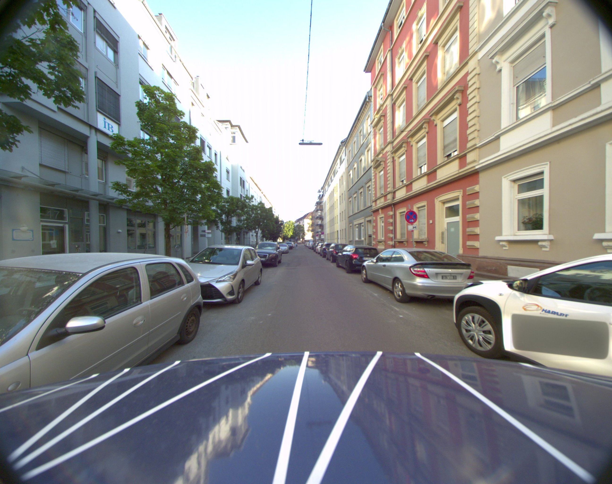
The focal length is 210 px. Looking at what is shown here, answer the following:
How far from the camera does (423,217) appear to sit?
12073mm

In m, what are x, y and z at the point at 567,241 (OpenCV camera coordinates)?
(6.61, -0.08, 5.44)

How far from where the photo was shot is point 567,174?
214 inches

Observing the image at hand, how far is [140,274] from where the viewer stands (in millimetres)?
2685

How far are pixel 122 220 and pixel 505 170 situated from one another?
17.6 m

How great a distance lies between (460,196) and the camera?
904 cm

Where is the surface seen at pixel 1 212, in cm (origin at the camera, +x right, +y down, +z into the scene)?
(-1017, -105, 714)

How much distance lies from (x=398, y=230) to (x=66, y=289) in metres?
15.5

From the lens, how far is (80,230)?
38.6ft

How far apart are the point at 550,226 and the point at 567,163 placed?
161 cm

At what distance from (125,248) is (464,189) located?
680 inches

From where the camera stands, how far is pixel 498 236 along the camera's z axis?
7370 millimetres

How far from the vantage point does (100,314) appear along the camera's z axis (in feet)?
6.77

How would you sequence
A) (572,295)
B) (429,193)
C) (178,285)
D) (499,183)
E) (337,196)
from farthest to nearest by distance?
(337,196) > (429,193) > (499,183) > (178,285) > (572,295)

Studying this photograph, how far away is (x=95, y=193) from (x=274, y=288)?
932 cm

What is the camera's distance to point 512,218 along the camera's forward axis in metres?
6.94

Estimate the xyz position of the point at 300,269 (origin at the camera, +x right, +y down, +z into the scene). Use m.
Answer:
(-0.42, 1.54, 13.12)

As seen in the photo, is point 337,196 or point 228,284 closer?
point 228,284

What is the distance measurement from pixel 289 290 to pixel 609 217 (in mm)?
8100

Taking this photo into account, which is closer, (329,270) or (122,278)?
(122,278)

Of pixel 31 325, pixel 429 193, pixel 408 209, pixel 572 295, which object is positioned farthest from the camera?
pixel 408 209

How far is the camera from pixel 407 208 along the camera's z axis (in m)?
13.6

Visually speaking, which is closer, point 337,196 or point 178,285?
point 178,285
